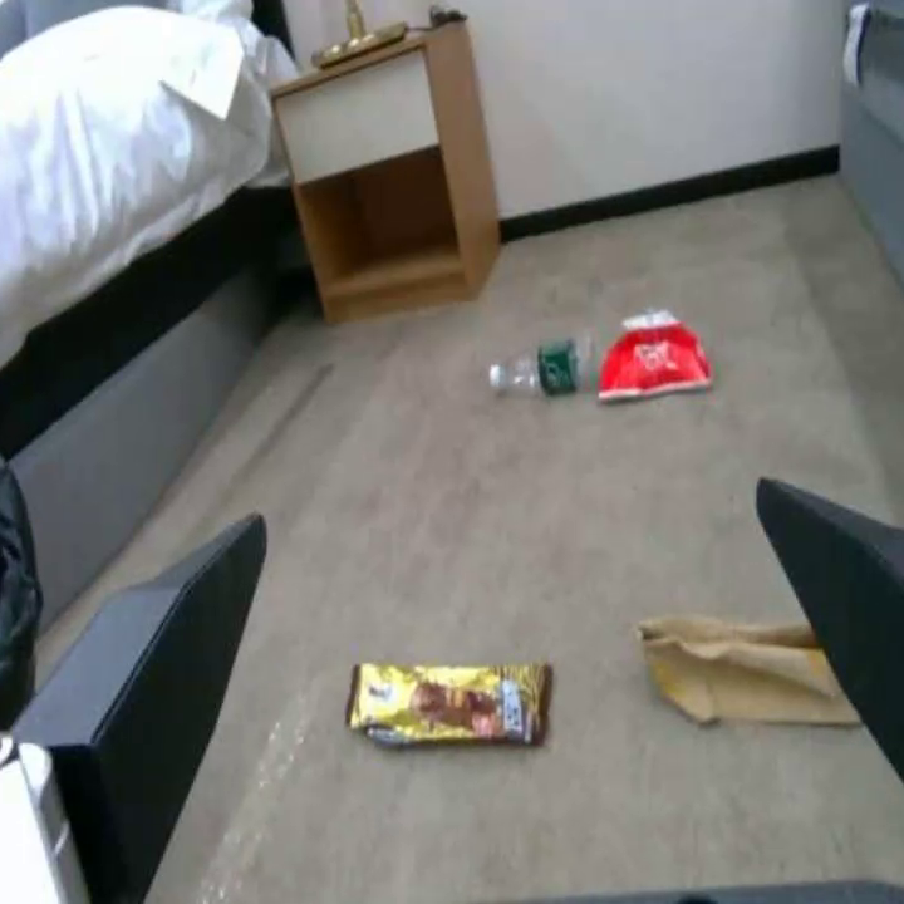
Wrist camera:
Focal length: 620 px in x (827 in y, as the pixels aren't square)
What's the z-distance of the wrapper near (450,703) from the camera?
60.0cm

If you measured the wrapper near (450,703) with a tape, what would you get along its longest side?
20.3cm

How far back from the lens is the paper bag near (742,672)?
51.6cm

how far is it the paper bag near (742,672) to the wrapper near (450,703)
26.4cm

